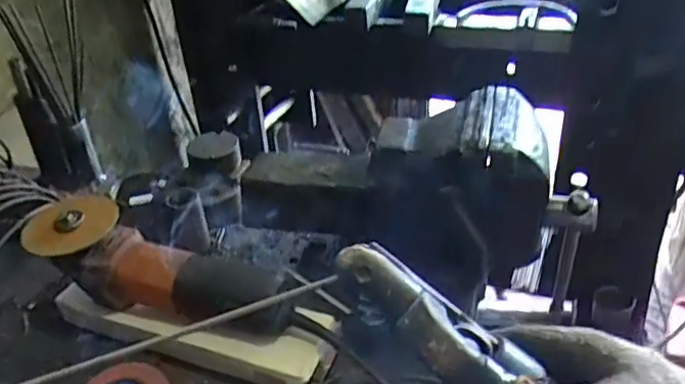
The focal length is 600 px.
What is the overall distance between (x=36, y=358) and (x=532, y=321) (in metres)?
1.452

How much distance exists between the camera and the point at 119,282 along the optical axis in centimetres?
60.0

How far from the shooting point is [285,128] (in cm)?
185.5

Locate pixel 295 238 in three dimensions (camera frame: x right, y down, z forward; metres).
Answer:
(-0.058, 0.058, 0.749)

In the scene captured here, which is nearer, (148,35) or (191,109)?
(148,35)

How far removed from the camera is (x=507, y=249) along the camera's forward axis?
0.625m

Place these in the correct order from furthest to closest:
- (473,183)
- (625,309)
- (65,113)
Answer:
(625,309)
(65,113)
(473,183)

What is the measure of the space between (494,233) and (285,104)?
3.636 feet

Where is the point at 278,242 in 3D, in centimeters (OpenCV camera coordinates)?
(-8.1, 6.4, 76.2)

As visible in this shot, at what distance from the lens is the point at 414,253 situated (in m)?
0.658

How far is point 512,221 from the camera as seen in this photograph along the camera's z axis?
599 mm

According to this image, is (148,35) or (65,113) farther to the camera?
(148,35)

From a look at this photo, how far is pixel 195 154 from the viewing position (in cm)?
79.5

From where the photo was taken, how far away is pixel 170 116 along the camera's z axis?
5.347 feet

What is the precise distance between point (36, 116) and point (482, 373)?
0.766 meters

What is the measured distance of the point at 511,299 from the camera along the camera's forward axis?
174.6cm

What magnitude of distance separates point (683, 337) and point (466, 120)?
3.457ft

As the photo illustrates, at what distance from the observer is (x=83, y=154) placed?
0.887 metres

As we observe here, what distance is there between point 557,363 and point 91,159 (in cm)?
74.5

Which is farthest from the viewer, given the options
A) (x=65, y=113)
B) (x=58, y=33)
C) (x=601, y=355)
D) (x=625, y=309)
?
(x=625, y=309)

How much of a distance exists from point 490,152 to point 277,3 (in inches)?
32.00

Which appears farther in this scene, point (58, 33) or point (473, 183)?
point (58, 33)

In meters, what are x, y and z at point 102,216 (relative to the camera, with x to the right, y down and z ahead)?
(-0.249, 0.025, 0.627)
